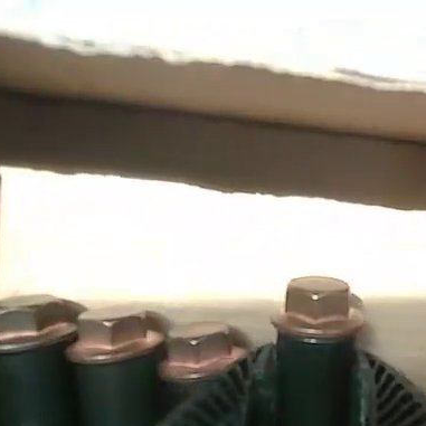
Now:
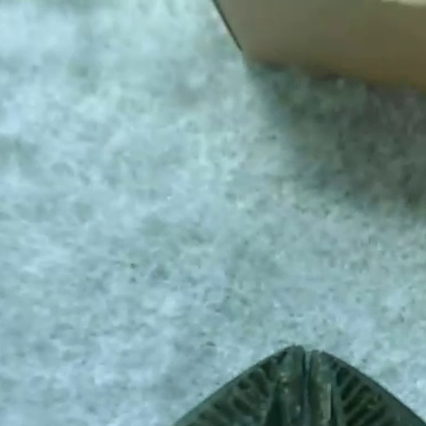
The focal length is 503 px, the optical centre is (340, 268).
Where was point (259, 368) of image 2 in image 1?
on the gripper
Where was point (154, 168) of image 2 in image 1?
out of view
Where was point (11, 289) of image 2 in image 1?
out of view
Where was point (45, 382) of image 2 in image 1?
out of view
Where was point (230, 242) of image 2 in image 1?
out of view
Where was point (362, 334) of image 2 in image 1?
out of view
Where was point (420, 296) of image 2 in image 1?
out of view
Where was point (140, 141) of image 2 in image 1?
out of view
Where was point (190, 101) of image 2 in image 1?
out of view
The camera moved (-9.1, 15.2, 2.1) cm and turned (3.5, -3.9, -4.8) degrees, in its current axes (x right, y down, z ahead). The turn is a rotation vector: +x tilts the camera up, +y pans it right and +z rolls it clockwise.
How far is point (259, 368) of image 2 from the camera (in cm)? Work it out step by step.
In image 1: it moves with the camera, so can't triangulate
Depth ~ 11.0 cm
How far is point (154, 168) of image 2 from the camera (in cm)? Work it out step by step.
In image 1: out of view, so can't triangulate
Depth ~ 11.8 cm
